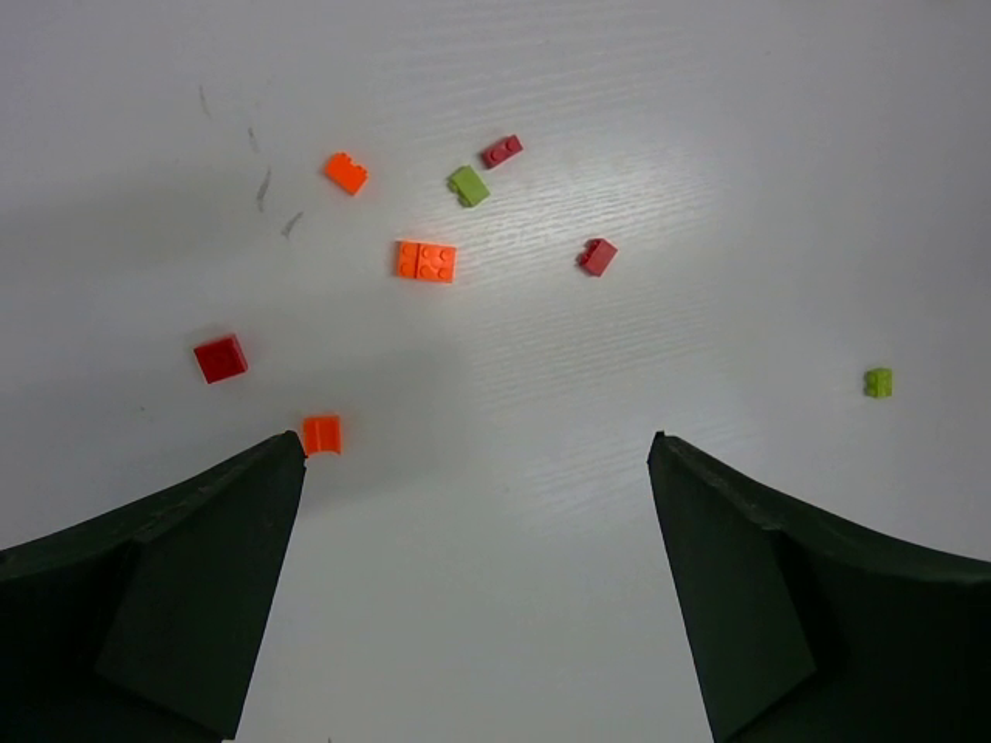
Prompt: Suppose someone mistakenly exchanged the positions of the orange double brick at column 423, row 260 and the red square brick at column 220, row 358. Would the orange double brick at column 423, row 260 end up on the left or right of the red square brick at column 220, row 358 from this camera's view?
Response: Left.

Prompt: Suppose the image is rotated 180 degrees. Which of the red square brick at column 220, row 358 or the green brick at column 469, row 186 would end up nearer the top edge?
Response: The red square brick.

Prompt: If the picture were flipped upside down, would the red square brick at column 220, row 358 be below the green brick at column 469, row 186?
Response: No.

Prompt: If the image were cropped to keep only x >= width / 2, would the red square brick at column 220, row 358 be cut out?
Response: Yes.

